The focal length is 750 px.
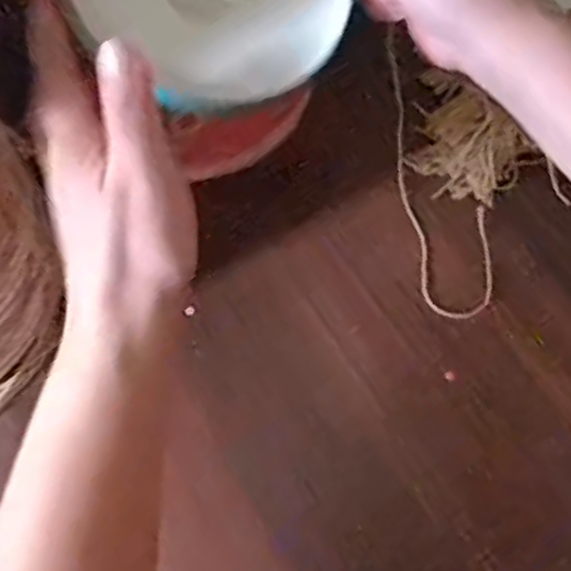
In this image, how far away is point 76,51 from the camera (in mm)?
330

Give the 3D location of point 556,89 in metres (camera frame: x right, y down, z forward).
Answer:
(0.117, -0.085, 0.306)

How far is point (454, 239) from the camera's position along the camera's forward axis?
482 mm

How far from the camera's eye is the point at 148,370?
0.292 meters

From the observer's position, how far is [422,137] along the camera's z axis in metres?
0.505

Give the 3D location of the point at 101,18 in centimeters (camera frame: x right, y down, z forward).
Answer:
(-8.2, -12.0, 32.6)

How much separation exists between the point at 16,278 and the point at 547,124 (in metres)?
0.286

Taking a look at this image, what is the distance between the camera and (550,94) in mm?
309

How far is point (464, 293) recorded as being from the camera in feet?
1.520

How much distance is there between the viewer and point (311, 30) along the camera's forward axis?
0.346m

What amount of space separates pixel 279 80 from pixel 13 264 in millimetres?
176

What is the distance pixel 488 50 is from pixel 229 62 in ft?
0.395

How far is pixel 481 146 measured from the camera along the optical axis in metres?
0.493

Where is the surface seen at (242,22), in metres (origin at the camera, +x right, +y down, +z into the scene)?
(-0.021, -0.126, 0.343)

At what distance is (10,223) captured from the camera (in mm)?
398

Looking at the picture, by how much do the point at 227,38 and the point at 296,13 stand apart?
3.5 centimetres
